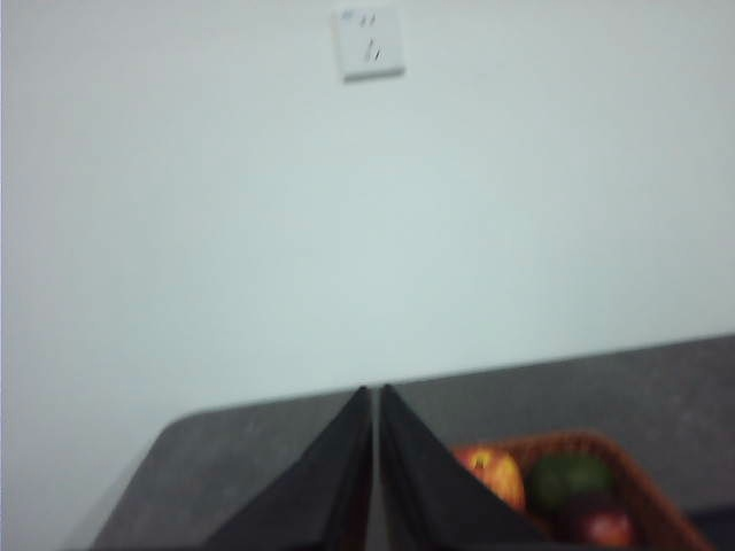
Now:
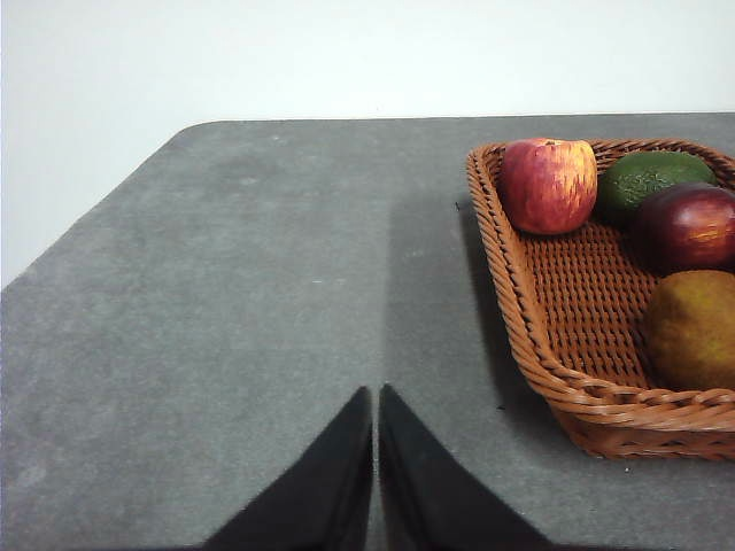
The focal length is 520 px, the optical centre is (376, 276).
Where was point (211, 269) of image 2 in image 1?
out of view
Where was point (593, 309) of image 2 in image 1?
out of view
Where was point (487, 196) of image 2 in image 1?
hidden
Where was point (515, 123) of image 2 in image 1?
[455, 384]
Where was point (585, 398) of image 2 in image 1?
out of view
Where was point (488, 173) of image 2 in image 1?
hidden
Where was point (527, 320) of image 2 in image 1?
out of view
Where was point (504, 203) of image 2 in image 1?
hidden
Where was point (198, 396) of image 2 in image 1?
out of view
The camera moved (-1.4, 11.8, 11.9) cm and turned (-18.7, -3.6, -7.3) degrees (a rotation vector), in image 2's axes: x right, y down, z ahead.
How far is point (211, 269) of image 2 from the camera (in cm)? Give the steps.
Match in image 1: out of view, so can't triangulate
Depth by eye ≈ 39.0 cm
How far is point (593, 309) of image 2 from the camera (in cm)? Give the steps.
Match in image 1: out of view, so can't triangulate
Depth by eye ≈ 32.3 cm
